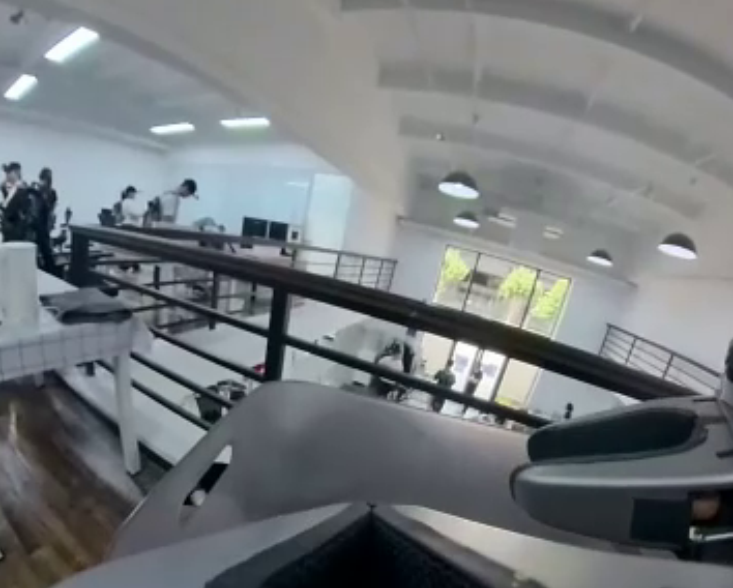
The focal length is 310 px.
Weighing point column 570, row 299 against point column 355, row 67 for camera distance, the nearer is point column 355, row 67.
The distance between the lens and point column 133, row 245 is 1.20 metres.
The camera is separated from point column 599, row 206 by 5.55 metres.
